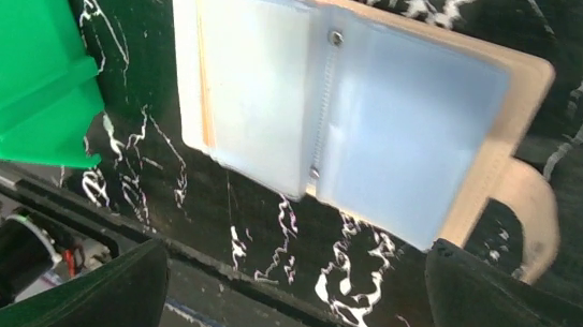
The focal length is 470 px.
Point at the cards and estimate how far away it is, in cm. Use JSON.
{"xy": [405, 120], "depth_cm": 18.7}
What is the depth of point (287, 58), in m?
0.194
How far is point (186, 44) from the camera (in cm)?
22.0
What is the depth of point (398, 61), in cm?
17.4
